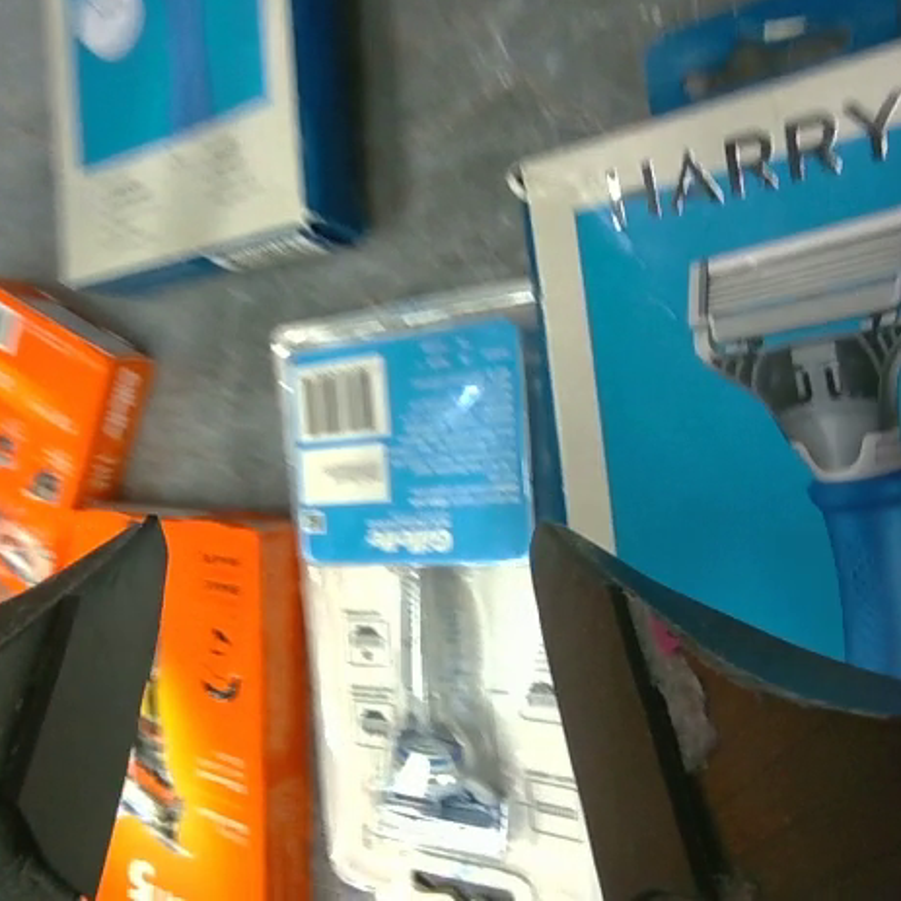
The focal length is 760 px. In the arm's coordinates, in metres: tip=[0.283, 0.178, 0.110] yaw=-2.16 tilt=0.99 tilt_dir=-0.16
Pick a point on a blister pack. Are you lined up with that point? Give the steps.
Blister pack: at (423, 464)
Where the gripper would land if it went straight down: (492, 508)
Gap right in the picture ≈ -0.022 m
Gap up in the picture ≈ 0.012 m
Picture right, in the arm's axes = (cos(yaw), sin(yaw)) = (cos(-2.16), sin(-2.16)) = (-0.556, -0.831)
Picture up, in the arm's axes = (-sin(yaw), cos(yaw)) = (0.831, -0.556)
Move = gap right * picture right + gap up * picture up = -0.022 * (-0.556, -0.831) + 0.012 * (0.831, -0.556) = (0.022, 0.012) m
Target = tip + move = (0.283, 0.178) + (0.022, 0.012) = (0.305, 0.190) m
Distance to move = sqrt(0.022^2 + 0.012^2) = 0.025 m
Lined up (within 0.02 m)? 0.025 >= 0.02, so no
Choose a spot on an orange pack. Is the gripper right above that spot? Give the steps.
Orange pack: at (41, 390)
Where the gripper would land if it went straight down: (492, 508)
Gap right in the picture ≈ -0.193 m
Gap up in the picture ≈ 0.039 m
Picture right, in the arm's axes = (cos(yaw), sin(yaw)) = (cos(-2.16), sin(-2.16)) = (-0.556, -0.831)
Picture up, in the arm's axes = (-sin(yaw), cos(yaw)) = (0.831, -0.556)
Move = gap right * picture right + gap up * picture up = -0.193 * (-0.556, -0.831) + 0.039 * (0.831, -0.556) = (0.140, 0.139) m
Target = tip + move = (0.283, 0.178) + (0.140, 0.139) = (0.423, 0.317) m
Distance to move = sqrt(0.140^2 + 0.139^2) = 0.197 m
Lined up (within 0.02 m)? 0.197 >= 0.02, so no
